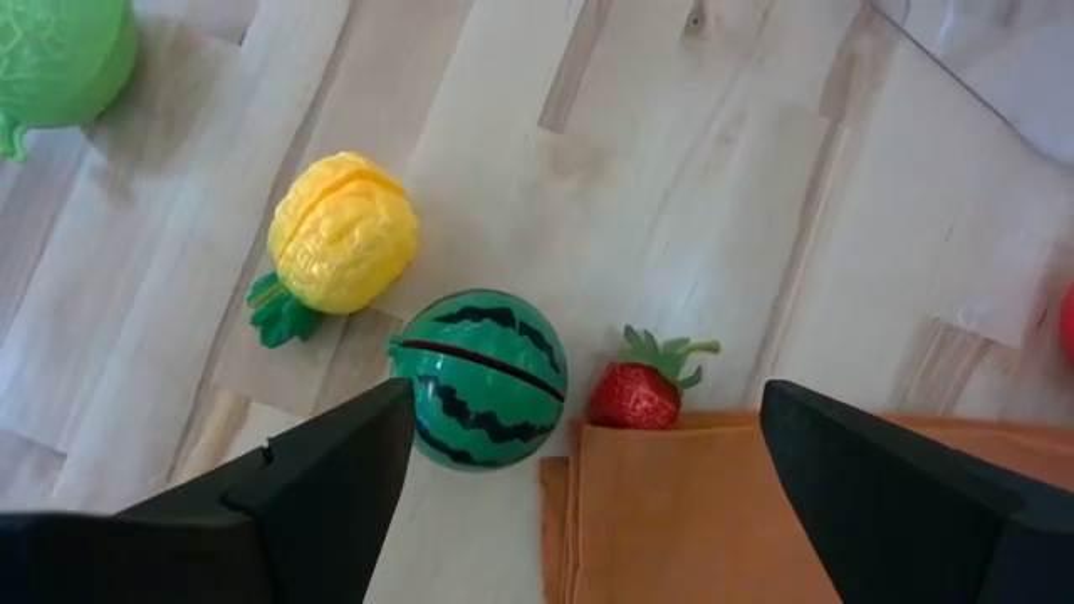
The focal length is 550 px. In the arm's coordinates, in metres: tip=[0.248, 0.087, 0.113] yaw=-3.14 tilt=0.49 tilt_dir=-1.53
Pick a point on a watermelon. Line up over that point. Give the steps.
Watermelon: at (484, 378)
Where the gripper would land: (573, 391)
Gap right in the picture: about -0.029 m
Gap up in the picture: about 0.005 m
Picture right, in the arm's axes = (cos(yaw), sin(yaw)) = (cos(-3.14), sin(-3.14)) = (-1.000, -0.002)
Picture up, in the arm's axes = (-sin(yaw), cos(yaw)) = (0.002, -1.000)
Move = gap right * picture right + gap up * picture up = -0.029 * (-1.000, -0.002) + 0.005 * (0.002, -1.000) = (0.029, -0.005) m
New position = tip + move = (0.248, 0.087) + (0.029, -0.005) = (0.277, 0.082) m
Distance to move = sqrt(0.029^2 + (-0.005)^2) = 0.029 m
Lined up before the move (within 0.02 m)? 0.029 >= 0.02, so no
